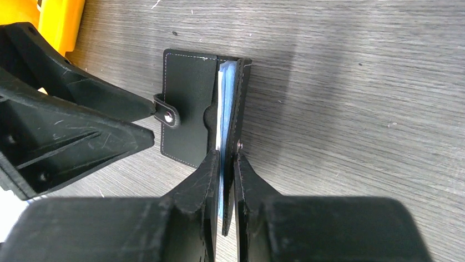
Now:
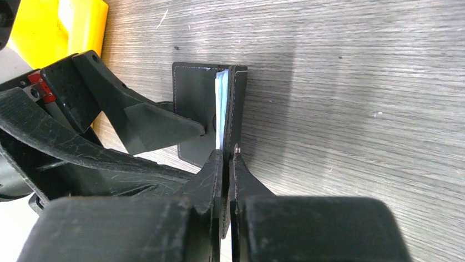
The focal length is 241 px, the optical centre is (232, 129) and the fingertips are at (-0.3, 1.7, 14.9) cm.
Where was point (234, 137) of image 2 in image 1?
[238, 136]
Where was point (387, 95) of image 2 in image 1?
[403, 107]
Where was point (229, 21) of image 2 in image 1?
[240, 12]
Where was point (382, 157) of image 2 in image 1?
[390, 166]
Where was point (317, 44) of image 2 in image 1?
[337, 48]
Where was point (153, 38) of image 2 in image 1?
[146, 19]
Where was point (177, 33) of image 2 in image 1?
[177, 17]
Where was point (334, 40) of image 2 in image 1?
[356, 46]
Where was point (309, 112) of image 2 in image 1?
[321, 116]
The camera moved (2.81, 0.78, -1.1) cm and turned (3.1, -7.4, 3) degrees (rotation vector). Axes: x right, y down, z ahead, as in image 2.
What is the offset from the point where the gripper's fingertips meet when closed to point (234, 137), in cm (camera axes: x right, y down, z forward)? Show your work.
Match in image 1: (238, 136)
Lens distortion: small
Corrected for the turn = (238, 136) rotated by (-3.1, 7.4, -3) degrees = (270, 148)
Parallax in x = 270 - 234 = 36 px
Pixels from centre = 270 - 232 = 38 px
Depth = (focal length · move right - pixels from centre · move ahead) / parallax = (241 · 2.81 - 38 · (-1.1)) / 36 = (677.21 - (-41.8)) / 36 = 719.01 / 36 = 20.0 cm
Right of the camera = (x - centre x) · depth / focal length = (234 - 232) · 20.0 / 241 = 0.2 cm
Down from the camera = (y - centre y) · depth / focal length = (137 - 129) · 20.0 / 241 = 0.7 cm
Offset = (right, down, depth) - fingertips = (0.2, 0.7, 20.0) - (-0.3, 1.7, 14.9) = (0.5, -1.0, 5.1) cm
If I closed now, would that point be between the fingertips? no
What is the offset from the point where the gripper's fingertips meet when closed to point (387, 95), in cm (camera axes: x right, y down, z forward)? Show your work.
Match in image 1: (403, 107)
Lens distortion: small
Corrected for the turn = (403, 107) rotated by (-3.1, 7.4, -3) degrees = (453, 108)
Parallax in x = 453 - 387 = 66 px
Pixels from centre = 453 - 232 = 221 px
Depth = (focal length · move right - pixels from centre · move ahead) / parallax = (241 · 2.81 - 221 · (-1.1)) / 66 = (677.21 - (-243.1)) / 66 = 920.31 / 66 = 13.9 cm
Right of the camera = (x - centre x) · depth / focal length = (387 - 232) · 13.9 / 241 = 8.9 cm
Down from the camera = (y - centre y) · depth / focal length = (95 - 129) · 13.9 / 241 = -2.0 cm
Offset = (right, down, depth) - fingertips = (8.9, -2.0, 13.9) - (-0.3, 1.7, 14.9) = (9.2, -3.7, -1.0) cm
If I closed now, would that point be between the fingertips? no
